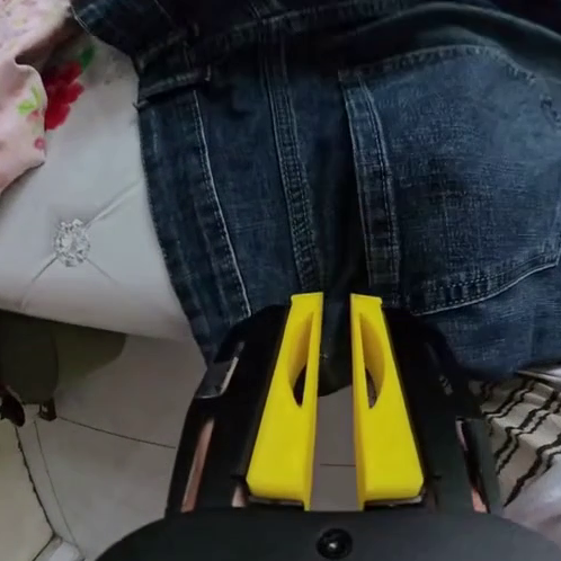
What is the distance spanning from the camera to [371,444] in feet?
0.21

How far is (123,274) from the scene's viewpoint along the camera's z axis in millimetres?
215

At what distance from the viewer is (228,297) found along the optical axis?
19.2cm

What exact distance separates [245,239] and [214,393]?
121 mm

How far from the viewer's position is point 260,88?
189mm

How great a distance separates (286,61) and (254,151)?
0.07 m

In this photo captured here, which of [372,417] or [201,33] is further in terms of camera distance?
[201,33]

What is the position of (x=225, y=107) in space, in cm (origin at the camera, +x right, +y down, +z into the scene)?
(-4.0, -11.5, 19.6)

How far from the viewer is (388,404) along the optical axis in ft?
0.24

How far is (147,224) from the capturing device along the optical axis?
0.21m

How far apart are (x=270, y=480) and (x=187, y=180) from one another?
181 millimetres

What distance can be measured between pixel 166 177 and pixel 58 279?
0.12m

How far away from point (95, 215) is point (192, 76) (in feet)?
0.40

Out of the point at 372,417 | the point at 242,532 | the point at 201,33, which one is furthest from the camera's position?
the point at 201,33

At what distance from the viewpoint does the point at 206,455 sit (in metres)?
0.07

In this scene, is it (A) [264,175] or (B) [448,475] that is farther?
(A) [264,175]

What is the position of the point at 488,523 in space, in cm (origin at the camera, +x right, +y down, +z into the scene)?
(3.6, 4.5, 3.9)

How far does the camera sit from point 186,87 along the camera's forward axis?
0.656 feet

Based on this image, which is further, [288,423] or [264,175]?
[264,175]

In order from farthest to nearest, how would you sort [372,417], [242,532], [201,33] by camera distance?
[201,33] > [372,417] > [242,532]

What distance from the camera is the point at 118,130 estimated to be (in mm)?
220

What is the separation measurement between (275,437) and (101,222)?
210 millimetres

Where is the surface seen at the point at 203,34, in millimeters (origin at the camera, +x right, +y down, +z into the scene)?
(-58, -162, 174)
